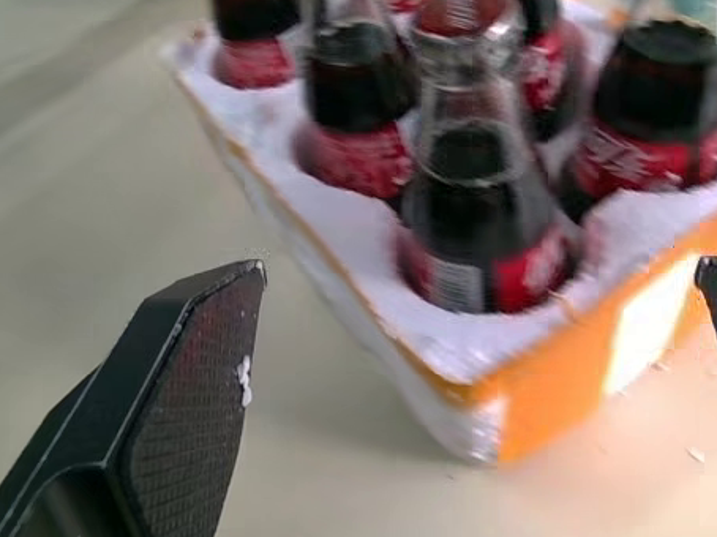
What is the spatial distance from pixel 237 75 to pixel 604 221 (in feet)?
0.602

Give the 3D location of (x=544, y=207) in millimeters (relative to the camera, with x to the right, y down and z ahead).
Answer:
(55, -18, 181)

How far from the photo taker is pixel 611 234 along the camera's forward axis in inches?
7.64

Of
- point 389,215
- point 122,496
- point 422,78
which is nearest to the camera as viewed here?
point 122,496

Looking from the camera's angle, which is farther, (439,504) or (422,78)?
(439,504)

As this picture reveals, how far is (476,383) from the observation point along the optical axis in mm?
175

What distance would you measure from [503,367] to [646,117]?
9.5 centimetres

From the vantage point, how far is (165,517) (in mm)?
67

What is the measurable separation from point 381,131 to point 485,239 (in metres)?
0.079

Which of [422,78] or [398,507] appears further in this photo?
[398,507]

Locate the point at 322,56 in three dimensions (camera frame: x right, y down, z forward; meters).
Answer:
(-0.013, -0.076, 0.222)

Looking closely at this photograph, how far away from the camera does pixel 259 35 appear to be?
0.941ft

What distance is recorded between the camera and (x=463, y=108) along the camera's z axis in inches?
6.34

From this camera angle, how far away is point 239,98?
0.287 m

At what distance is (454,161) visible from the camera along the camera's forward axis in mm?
170

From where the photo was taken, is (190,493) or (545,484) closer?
(190,493)

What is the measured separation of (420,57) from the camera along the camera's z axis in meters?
0.158

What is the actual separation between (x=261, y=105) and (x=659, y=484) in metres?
0.226

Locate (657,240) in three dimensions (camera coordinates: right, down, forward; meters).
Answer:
(0.094, -0.009, 0.190)

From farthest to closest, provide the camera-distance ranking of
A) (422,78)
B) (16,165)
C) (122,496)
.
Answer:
(16,165)
(422,78)
(122,496)

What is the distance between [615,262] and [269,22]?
19.2 centimetres

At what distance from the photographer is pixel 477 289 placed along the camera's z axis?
186 mm
